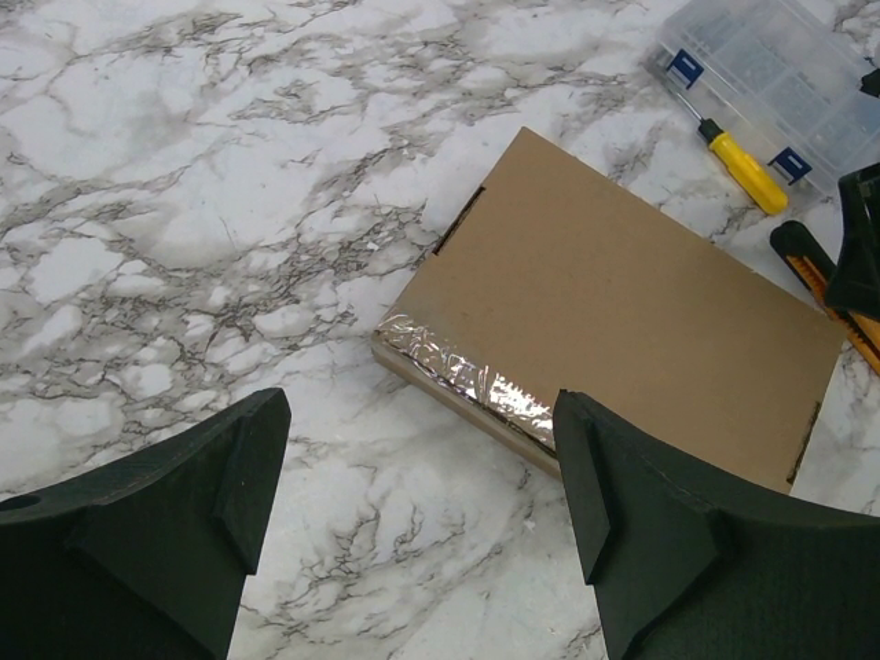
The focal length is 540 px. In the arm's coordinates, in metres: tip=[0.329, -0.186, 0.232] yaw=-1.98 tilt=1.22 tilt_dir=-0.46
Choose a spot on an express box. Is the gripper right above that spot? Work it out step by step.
Express box: pixel (619, 296)
Where the gripper would land: (387, 476)
Offset right in the picture ≈ 0.141 m
Offset up in the picture ≈ 0.106 m
Picture right, in the arm's axes = (cos(yaw), sin(yaw)) = (cos(-1.98), sin(-1.98)) = (-0.398, -0.917)
Picture up, in the arm's axes = (-sin(yaw), cos(yaw)) = (0.917, -0.398)
Move = offset right × picture right + offset up × picture up = 0.141 × (-0.398, -0.917) + 0.106 × (0.917, -0.398) = (0.041, -0.171) m
New position = tip + move = (0.329, -0.186) + (0.041, -0.171) = (0.370, -0.357) m
Length of the move = √(0.041² + (-0.171)²) = 0.176 m
Lined up (within 0.02 m)? 0.176 ≥ 0.02, so no
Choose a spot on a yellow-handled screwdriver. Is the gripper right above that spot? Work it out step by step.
Yellow-handled screwdriver: pixel (743, 165)
Where the gripper would land: (387, 476)
Offset right in the picture ≈ 0.290 m
Offset up in the picture ≈ 0.254 m
Picture right, in the arm's axes = (cos(yaw), sin(yaw)) = (cos(-1.98), sin(-1.98)) = (-0.398, -0.917)
Picture up, in the arm's axes = (-sin(yaw), cos(yaw)) = (0.917, -0.398)
Move = offset right × picture right + offset up × picture up = 0.290 × (-0.398, -0.917) + 0.254 × (0.917, -0.398) = (0.117, -0.367) m
New position = tip + move = (0.329, -0.186) + (0.117, -0.367) = (0.446, -0.553) m
Length of the move = √(0.117² + (-0.367)²) = 0.385 m
Lined up (within 0.02 m)? 0.385 ≥ 0.02, so no
